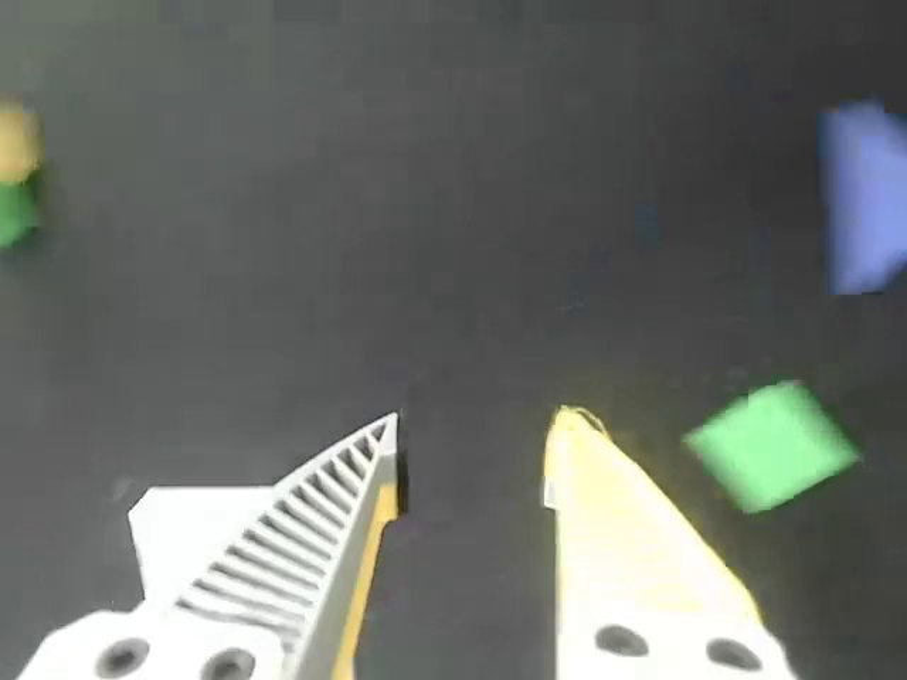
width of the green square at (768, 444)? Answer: 0.045 metres
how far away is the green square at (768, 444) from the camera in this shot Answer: 0.237 metres
